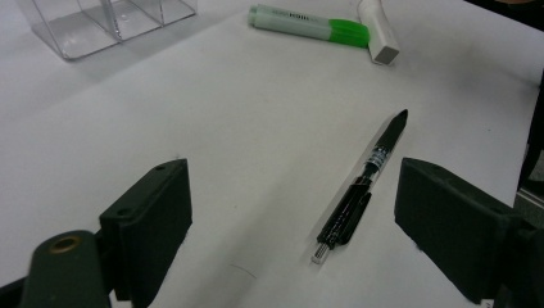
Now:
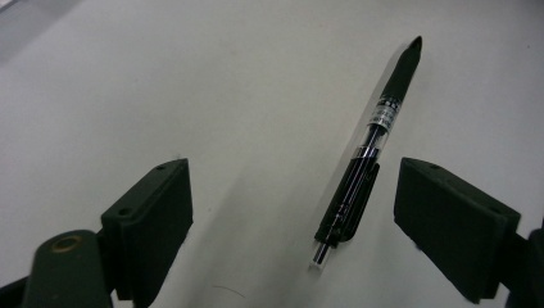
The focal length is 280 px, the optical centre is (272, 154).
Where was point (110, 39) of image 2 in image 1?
[177, 77]
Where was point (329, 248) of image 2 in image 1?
[328, 248]
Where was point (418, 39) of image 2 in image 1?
[405, 111]
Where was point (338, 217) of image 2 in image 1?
[337, 224]
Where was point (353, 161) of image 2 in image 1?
[352, 186]
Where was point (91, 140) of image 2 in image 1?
[152, 142]
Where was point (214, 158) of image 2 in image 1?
[244, 170]
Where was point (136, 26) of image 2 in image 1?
[197, 72]
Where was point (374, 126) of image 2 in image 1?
[368, 164]
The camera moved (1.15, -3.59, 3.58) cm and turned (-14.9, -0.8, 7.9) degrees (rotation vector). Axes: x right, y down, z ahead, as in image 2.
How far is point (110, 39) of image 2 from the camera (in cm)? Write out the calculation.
Same point in image 1: (177, 77)
Lens distortion: small
With the camera's turn undone = (177, 77) rotated by (14.9, 0.8, -7.9) degrees = (155, 7)
Parallax in x = 155 - 110 = 45 px
Pixels from centre = 155 - 272 = -117 px
Depth = (focal length * move right - pixels from centre * move ahead) / parallax = (280 * 1.15 - (-117) * 3.58) / 45 = (322 - (-418.86)) / 45 = 740.86 / 45 = 16.5 cm
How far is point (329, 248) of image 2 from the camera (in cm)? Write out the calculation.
Same point in image 1: (328, 248)
Lens distortion: small
With the camera's turn undone = (328, 248) rotated by (14.9, 0.8, -7.9) degrees = (336, 164)
Parallax in y = 164 - 248 = -84 px
Pixels from centre = 164 - 154 = 10 px
Depth = (focal length * move down - pixels from centre * move ahead) / parallax = (280 * (-3.59) - 10 * 3.58) / (-84) = (-1005.2 - 35.8) / (-84) = -1041 / (-84) = 12.4 cm
